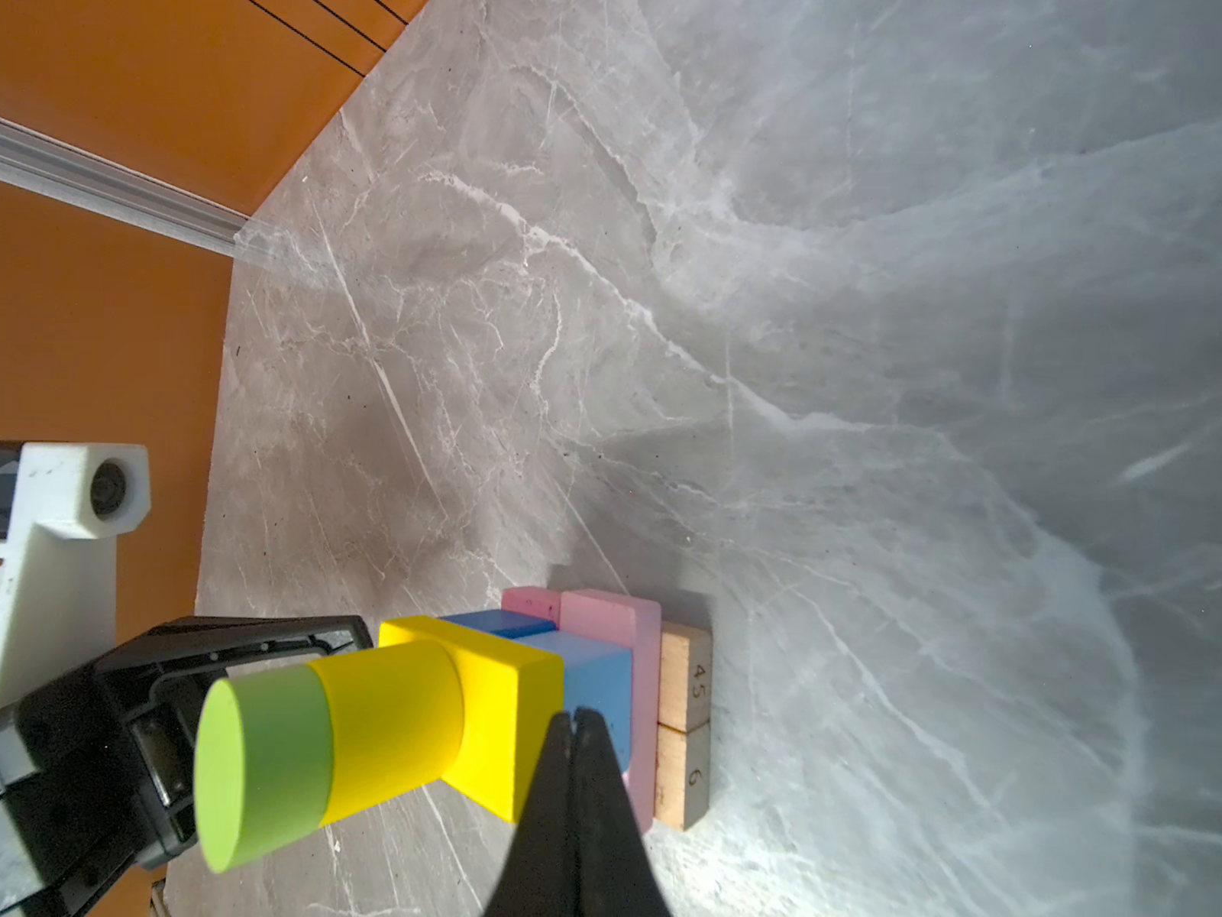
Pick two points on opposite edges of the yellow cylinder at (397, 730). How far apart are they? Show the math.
Real size ≈ 2.9 cm
Edges: (333, 736), (463, 725)
Size in pixels = √((463 - 333)² + (736 - 725)²) = 130 px
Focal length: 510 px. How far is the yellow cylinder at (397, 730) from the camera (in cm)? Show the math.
Depth = focal length × real size / size in pixels = 510 × 2.9 / 130 = 11.4 cm
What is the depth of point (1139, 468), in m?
0.103
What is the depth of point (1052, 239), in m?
0.115
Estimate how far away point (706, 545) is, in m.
0.164
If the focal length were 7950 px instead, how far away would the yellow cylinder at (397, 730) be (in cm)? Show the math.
Depth = focal length × real size / size in pixels = 7950 × 2.9 / 130 = 177.3 cm
